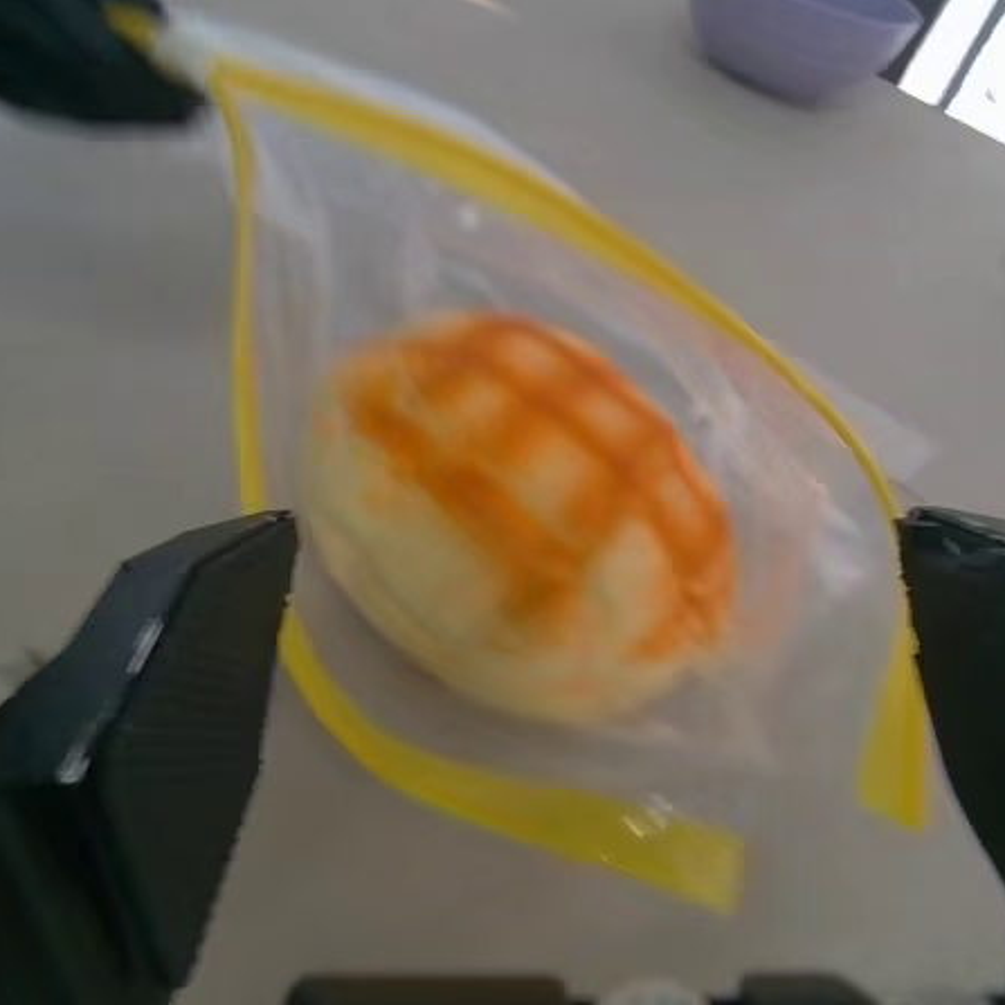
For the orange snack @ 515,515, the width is 0.064 m.
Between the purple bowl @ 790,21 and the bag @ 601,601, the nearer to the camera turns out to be the bag.
